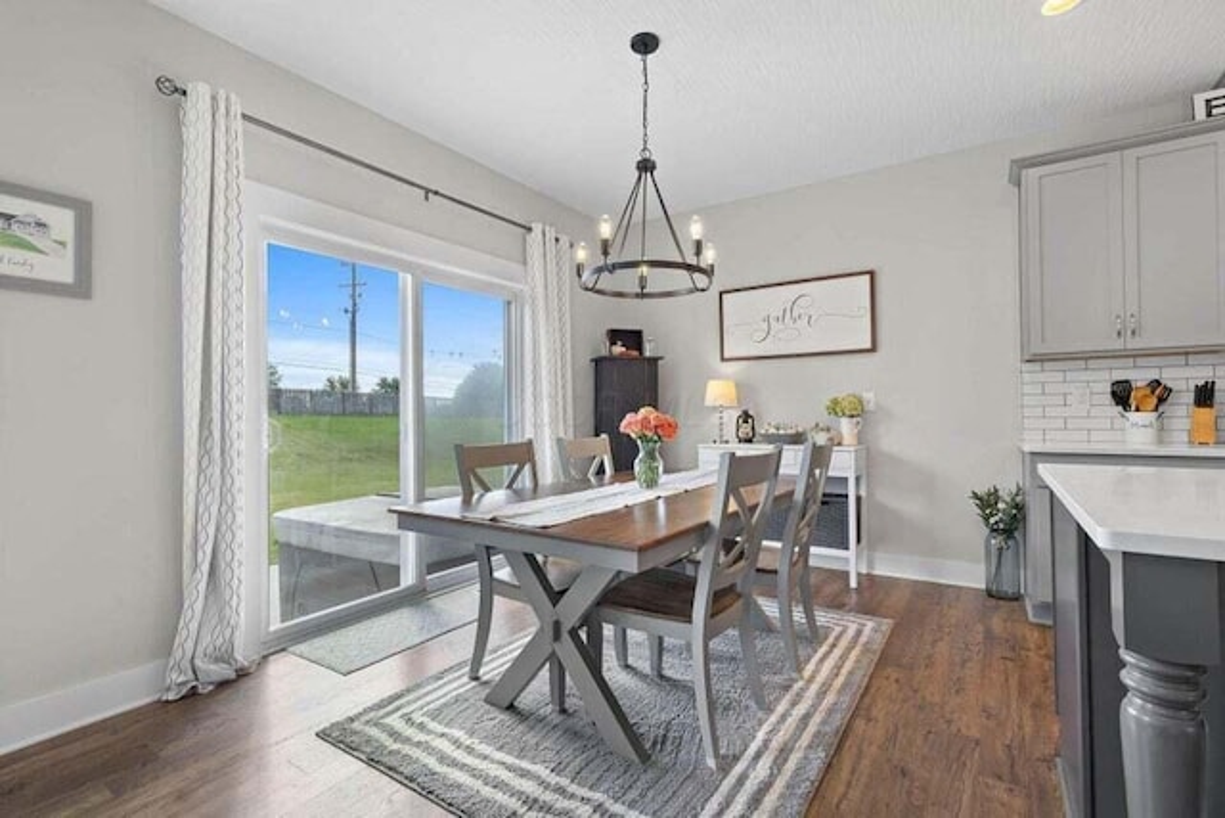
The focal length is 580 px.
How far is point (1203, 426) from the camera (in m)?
2.922
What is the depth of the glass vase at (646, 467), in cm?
257.6
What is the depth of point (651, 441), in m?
2.561
